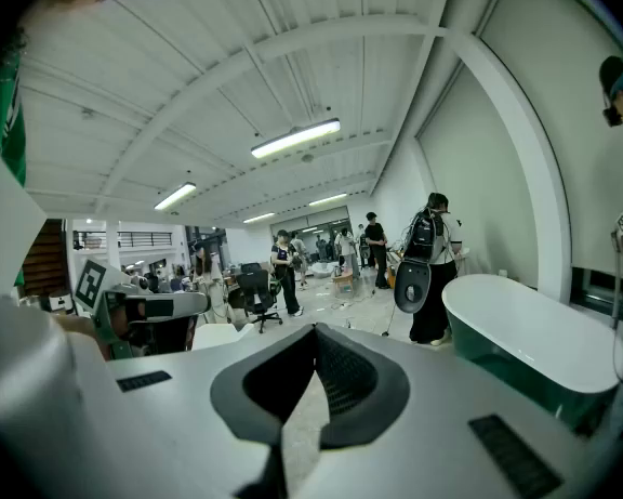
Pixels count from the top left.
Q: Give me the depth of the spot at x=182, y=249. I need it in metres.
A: About 4.790 metres from the camera.
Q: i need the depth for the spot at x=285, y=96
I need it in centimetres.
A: Maybe 140.3 centimetres.
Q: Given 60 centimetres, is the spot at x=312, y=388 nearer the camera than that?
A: nope
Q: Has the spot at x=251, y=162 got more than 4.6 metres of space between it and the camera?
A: nope
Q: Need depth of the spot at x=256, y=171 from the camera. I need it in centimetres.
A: It's about 284.8 centimetres away.
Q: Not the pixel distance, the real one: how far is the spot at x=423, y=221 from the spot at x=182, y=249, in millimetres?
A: Roughly 6448 millimetres.
